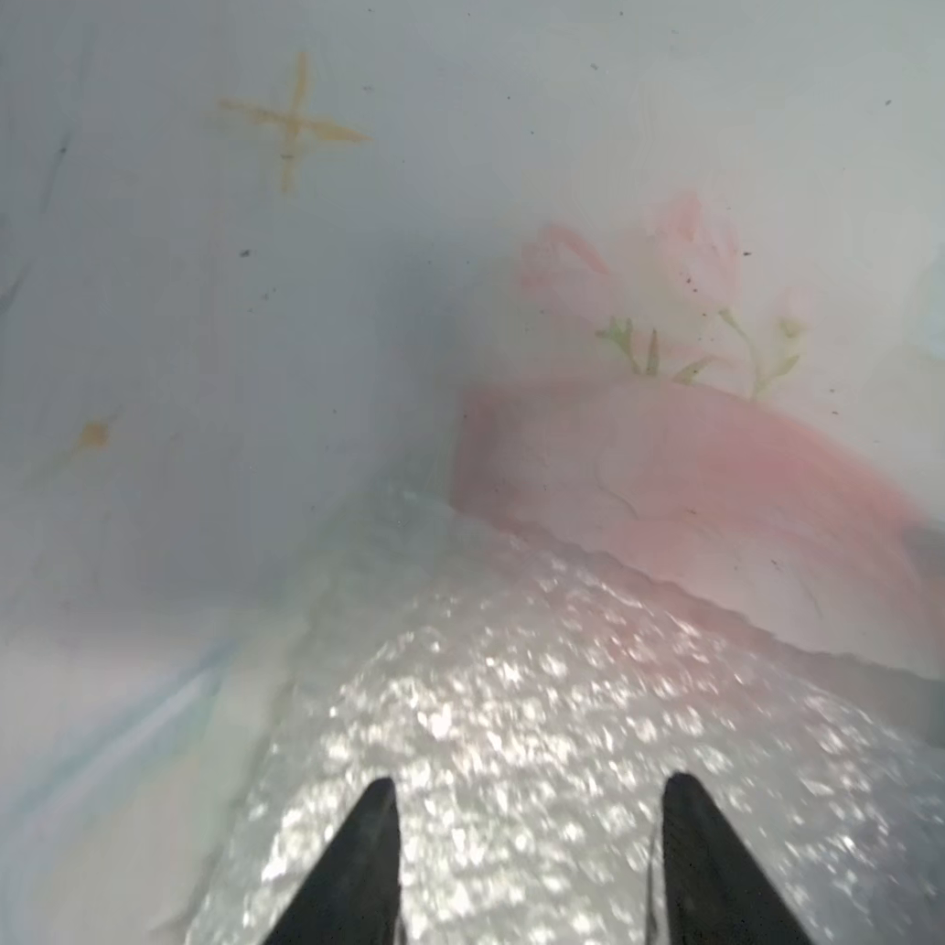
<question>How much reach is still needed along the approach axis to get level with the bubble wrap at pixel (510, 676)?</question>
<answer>Approximately 37 mm</answer>
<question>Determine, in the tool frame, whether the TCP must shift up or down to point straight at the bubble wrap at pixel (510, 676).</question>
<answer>Down</answer>
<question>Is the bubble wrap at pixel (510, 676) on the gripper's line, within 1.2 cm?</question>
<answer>No</answer>
